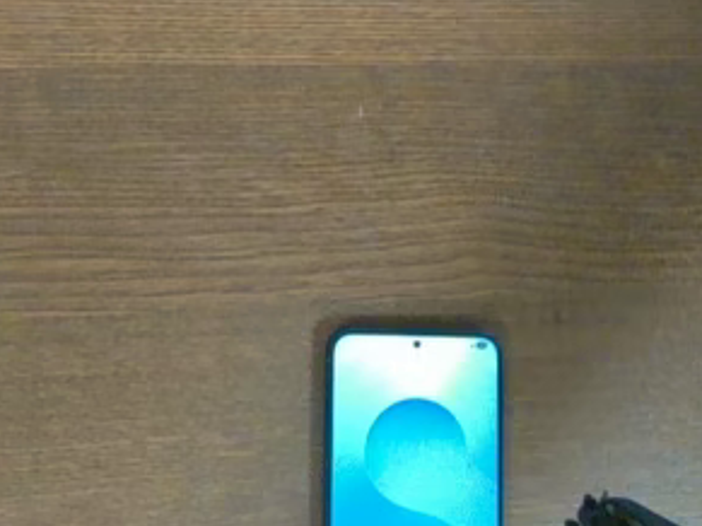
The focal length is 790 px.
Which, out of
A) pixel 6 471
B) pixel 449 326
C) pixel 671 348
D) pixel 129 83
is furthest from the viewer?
pixel 671 348

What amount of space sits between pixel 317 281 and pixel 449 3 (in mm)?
145

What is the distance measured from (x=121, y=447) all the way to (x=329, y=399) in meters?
0.088

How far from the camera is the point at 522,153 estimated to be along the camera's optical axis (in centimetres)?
37.5

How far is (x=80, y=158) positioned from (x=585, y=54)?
0.240 m

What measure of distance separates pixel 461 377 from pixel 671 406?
106mm

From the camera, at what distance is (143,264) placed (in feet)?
1.053

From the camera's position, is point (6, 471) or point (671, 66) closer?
point (6, 471)

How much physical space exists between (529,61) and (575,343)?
132mm

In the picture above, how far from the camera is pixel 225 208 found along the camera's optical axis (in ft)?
1.093

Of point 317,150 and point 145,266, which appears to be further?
point 317,150

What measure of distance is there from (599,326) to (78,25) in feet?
0.881

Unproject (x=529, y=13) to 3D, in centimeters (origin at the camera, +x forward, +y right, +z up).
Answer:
(38.4, 8.2, 11.7)

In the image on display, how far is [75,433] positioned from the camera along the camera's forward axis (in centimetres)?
30.6

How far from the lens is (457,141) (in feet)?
1.203

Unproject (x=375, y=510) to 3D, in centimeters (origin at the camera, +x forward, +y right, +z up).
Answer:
(33.0, 0.9, -10.2)

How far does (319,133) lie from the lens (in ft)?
1.144

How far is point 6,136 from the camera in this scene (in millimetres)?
310

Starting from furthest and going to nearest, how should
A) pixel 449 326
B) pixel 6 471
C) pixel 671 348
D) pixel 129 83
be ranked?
pixel 671 348, pixel 449 326, pixel 129 83, pixel 6 471

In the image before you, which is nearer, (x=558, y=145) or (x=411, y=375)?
(x=411, y=375)

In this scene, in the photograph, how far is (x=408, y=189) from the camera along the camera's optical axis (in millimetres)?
358

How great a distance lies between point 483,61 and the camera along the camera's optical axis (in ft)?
1.229

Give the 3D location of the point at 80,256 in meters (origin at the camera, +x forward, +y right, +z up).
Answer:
(0.314, -0.113, 0.002)
